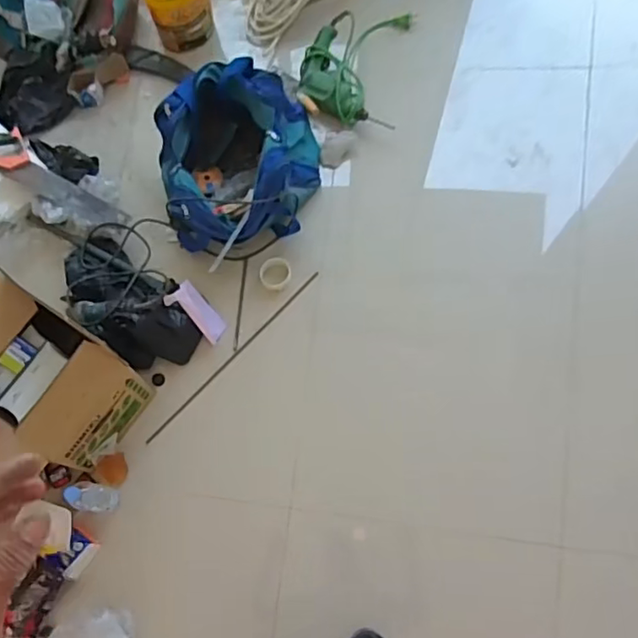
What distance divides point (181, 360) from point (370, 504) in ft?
1.951

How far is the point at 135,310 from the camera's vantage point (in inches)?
52.41

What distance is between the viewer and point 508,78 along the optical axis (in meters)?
1.677

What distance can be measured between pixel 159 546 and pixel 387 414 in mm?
664

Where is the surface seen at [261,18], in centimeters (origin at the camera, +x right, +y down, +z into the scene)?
(-18.2, -78.3, 175.4)

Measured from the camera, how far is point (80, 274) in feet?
4.866

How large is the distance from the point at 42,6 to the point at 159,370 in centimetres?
102.0

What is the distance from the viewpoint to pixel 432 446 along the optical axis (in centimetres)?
146.2

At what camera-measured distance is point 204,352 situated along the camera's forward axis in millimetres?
1445

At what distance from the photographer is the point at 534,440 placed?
1.401 metres

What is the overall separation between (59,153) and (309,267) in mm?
745

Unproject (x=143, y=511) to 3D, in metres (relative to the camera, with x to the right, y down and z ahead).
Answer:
(-0.439, 0.485, 1.334)

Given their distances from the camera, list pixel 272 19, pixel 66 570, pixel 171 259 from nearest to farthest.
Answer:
pixel 66 570
pixel 171 259
pixel 272 19

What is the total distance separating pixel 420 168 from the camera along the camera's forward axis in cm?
172.9

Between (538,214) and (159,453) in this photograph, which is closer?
(159,453)

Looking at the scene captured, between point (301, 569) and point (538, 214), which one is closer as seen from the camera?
point (301, 569)

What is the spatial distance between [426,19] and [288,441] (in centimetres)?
118.3

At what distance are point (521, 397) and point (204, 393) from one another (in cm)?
75.8

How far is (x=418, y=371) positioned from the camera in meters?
1.553

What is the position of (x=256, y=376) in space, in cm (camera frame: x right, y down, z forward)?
(-16.3, 15.2, 142.6)

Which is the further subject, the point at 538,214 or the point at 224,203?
the point at 538,214

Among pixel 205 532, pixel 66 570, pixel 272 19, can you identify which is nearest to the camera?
pixel 66 570

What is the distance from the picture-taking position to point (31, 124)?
1.660 metres
